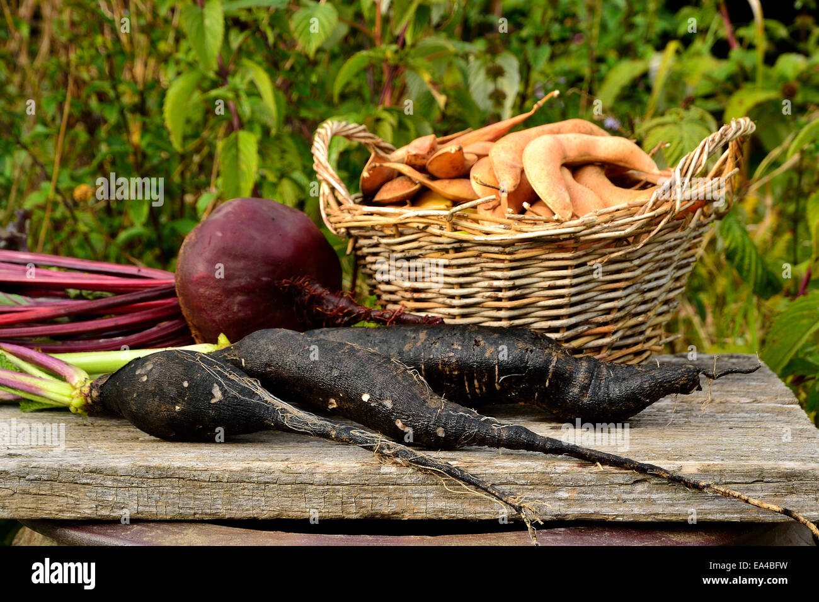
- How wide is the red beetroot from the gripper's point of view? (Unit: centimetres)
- That'd be about 10.5 cm.
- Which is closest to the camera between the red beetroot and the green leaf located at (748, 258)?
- The nearer one is the red beetroot.
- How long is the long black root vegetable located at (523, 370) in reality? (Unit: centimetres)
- It measures roughly 26.8 cm.
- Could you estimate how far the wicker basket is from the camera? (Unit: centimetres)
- 62.9 cm from the camera.
